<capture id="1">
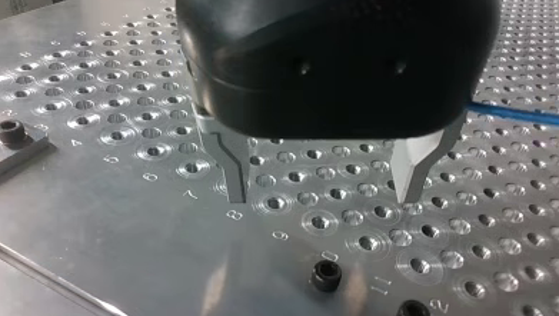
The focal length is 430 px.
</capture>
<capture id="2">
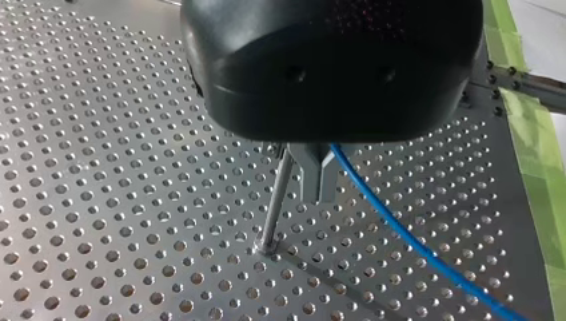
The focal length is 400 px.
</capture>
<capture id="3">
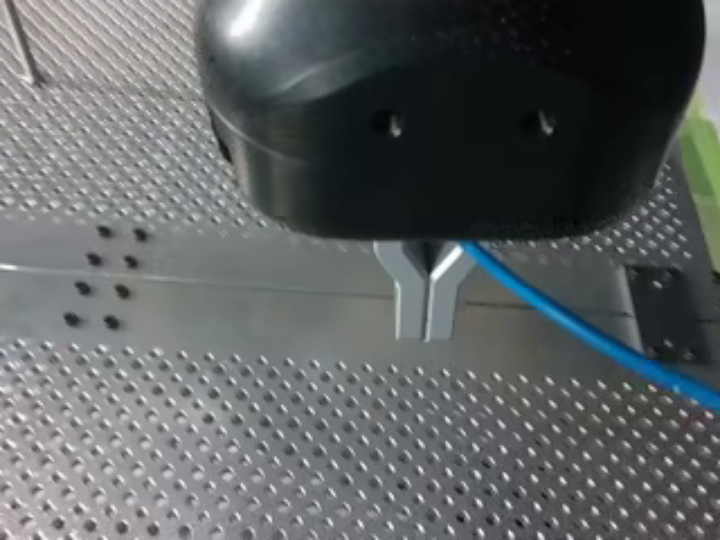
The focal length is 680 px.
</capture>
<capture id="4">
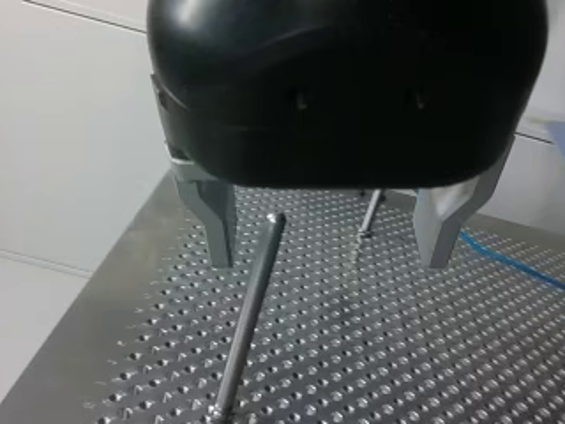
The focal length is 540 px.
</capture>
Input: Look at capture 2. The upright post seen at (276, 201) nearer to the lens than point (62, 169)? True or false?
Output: true
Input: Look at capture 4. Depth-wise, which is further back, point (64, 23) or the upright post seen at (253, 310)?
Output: point (64, 23)
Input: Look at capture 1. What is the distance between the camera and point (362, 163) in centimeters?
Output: approx. 20.3cm
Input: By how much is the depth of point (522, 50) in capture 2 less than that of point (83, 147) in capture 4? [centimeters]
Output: 75.8cm
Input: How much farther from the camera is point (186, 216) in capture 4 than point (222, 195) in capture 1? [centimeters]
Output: 40.3cm
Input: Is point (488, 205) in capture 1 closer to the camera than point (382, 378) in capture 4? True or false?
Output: true
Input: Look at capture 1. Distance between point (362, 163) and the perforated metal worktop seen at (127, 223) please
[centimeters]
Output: approx. 10.6cm
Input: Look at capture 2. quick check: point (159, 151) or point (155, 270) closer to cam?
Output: point (155, 270)
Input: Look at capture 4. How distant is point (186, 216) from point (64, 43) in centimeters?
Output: approx. 81.1cm
